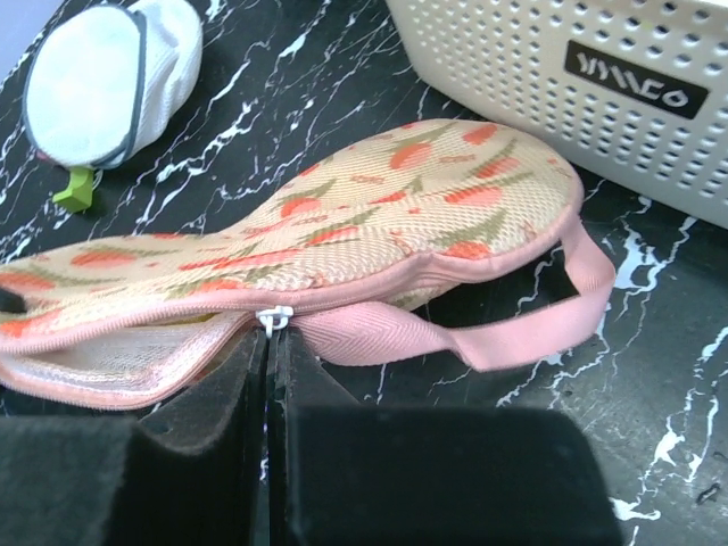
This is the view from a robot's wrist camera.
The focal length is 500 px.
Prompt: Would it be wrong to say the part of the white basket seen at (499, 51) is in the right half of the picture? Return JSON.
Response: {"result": "no"}

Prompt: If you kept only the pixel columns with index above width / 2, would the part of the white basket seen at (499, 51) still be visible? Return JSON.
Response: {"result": "yes"}

